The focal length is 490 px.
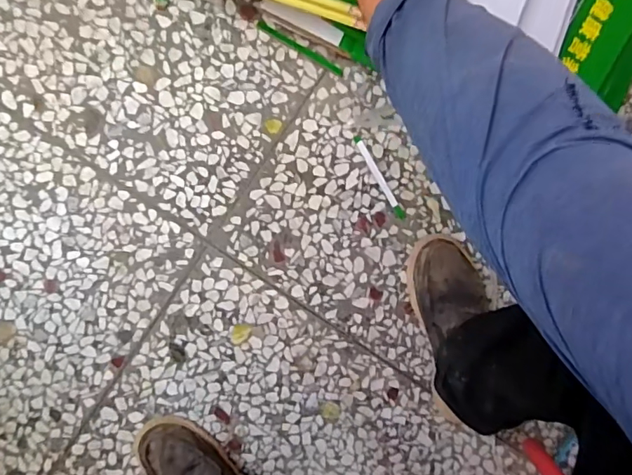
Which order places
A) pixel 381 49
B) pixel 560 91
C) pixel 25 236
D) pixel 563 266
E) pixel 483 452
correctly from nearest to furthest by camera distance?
pixel 563 266, pixel 560 91, pixel 381 49, pixel 25 236, pixel 483 452

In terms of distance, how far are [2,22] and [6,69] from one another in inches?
2.29

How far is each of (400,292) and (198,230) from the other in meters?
0.30

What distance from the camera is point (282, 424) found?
69.7cm

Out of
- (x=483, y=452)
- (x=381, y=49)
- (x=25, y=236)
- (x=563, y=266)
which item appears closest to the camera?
(x=563, y=266)

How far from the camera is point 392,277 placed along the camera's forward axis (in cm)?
70.0

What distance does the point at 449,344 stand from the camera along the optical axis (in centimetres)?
62.2

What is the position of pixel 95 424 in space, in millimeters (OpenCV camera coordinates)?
(-308, 261, 670)

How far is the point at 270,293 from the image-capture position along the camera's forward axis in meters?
0.69

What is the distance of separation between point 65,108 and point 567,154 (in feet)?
2.03

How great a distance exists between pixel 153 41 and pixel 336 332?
46.9 centimetres

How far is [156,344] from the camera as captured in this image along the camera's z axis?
2.202 feet

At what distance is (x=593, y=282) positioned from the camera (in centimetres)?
21.1

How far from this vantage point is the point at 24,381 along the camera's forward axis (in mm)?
654

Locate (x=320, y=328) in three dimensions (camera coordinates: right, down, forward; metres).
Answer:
(0.007, 0.131, 0.695)

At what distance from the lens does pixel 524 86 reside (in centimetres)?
29.9

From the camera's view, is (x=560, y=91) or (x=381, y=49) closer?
(x=560, y=91)

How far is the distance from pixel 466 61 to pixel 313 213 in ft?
1.26

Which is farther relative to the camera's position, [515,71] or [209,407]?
[209,407]

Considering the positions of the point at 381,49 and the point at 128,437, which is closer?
the point at 381,49

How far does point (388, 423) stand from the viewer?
711mm

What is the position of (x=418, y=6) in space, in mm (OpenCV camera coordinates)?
(79, -179, 381)

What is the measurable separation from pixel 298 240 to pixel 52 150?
1.153 ft
